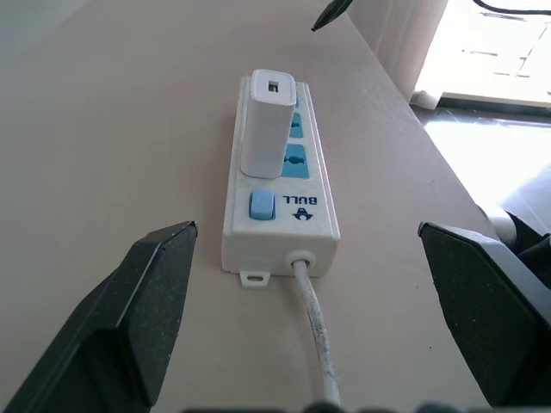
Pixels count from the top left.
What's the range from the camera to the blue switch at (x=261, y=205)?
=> Approximately 0.162 metres
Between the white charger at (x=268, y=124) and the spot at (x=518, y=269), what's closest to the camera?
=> The spot at (x=518, y=269)
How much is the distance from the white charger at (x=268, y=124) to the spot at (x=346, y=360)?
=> Approximately 0.115 metres
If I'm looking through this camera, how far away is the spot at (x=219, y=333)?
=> Approximately 0.154 metres
